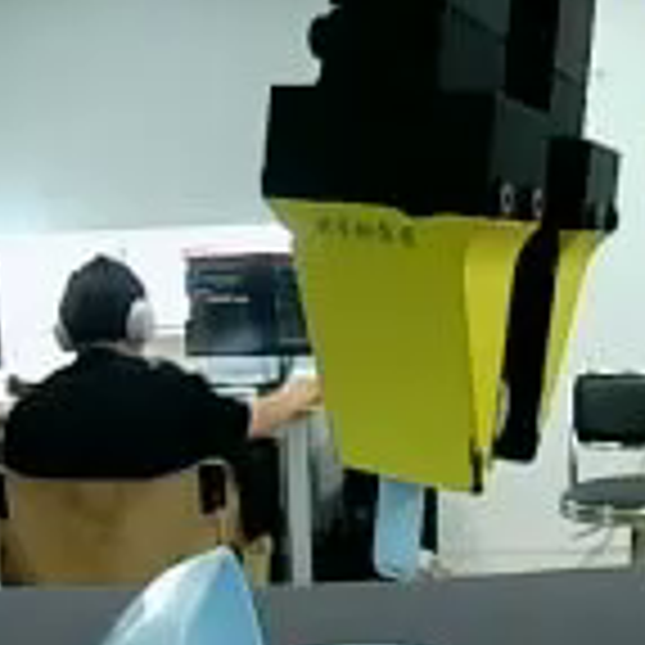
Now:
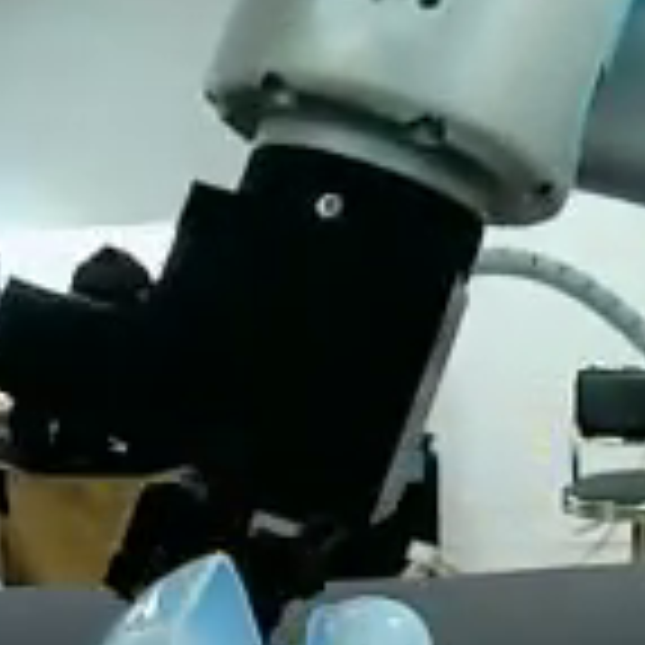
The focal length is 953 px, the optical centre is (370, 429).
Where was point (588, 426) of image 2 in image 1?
[586, 431]
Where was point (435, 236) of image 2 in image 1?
moved
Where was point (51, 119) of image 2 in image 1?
[52, 123]
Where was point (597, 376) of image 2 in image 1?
[596, 382]
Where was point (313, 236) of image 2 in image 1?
moved
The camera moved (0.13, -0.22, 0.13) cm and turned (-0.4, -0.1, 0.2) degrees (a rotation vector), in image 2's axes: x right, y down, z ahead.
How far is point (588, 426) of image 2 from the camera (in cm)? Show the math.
Same point in image 1: (586, 431)
Lens distortion: small
Without the rotation = (586, 431) rotated by (0.4, 0.1, -0.2) degrees = (588, 424)
Shift in y = 424 - 426 = -2 px, too small to triangulate
Depth by eye ~ 211.4 cm
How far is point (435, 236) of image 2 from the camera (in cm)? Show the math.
Same point in image 1: it moved, so can't triangulate
Depth by eye ~ 20.8 cm
